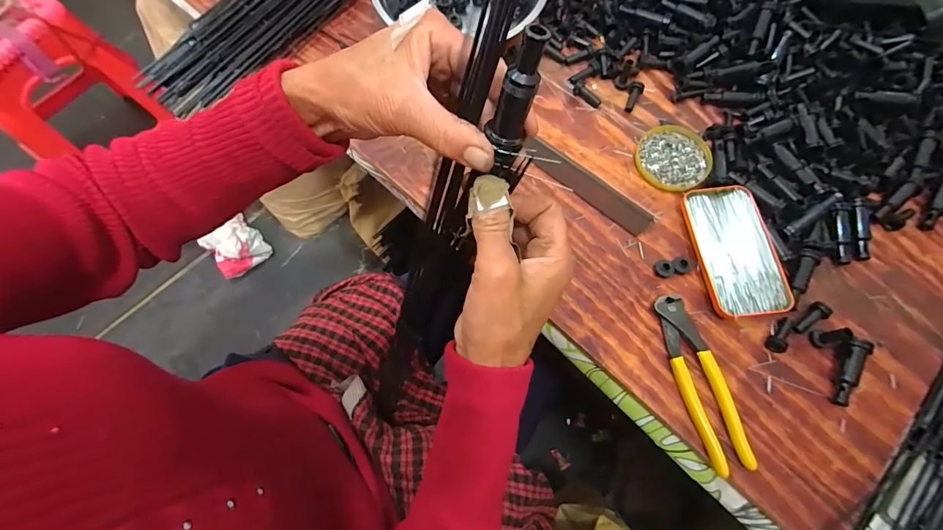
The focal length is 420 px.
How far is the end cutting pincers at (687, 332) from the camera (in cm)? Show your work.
Endpoints: (676, 295), (749, 470)
Actual size ~ 18.3 cm
Apparent size = sqrt((749 - 676)**2 + (470 - 295)**2) = 190 px
Depth = focal length * actual size / apparent size = 420 * 18.3 / 190 = 40.5 cm
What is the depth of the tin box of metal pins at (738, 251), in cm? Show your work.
Endpoints: (714, 187), (758, 315)
Actual size ~ 14.4 cm
Apparent size = sqrt((758 - 714)**2 + (315 - 187)**2) = 135 px
Depth = focal length * actual size / apparent size = 420 * 14.4 / 135 = 44.8 cm
